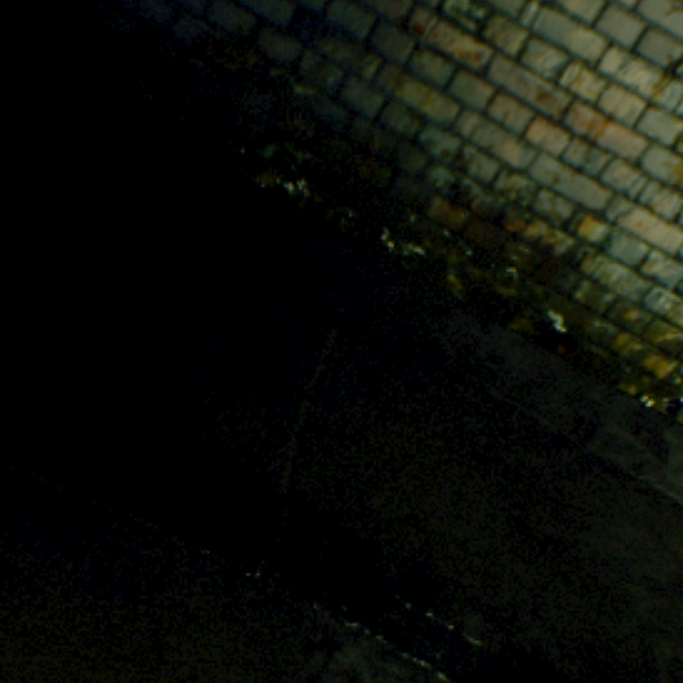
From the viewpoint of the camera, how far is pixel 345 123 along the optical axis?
304 cm

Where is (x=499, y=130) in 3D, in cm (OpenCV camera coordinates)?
(50, -68, 313)

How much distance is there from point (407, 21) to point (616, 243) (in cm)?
106

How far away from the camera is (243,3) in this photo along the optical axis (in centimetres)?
285

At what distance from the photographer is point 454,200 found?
10.4 feet

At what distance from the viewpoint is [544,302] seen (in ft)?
10.6

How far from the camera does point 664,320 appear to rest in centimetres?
325

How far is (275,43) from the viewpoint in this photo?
2.91 metres

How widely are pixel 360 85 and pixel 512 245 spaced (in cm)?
79

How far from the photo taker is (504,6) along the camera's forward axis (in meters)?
3.05

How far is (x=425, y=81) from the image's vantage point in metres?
3.06

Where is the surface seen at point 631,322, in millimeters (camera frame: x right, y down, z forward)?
(999, -24, 3251)

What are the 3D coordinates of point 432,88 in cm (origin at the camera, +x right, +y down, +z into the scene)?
(26, -82, 306)

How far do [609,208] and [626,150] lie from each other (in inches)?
7.3

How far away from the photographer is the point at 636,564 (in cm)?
272

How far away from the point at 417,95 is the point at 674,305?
3.87ft
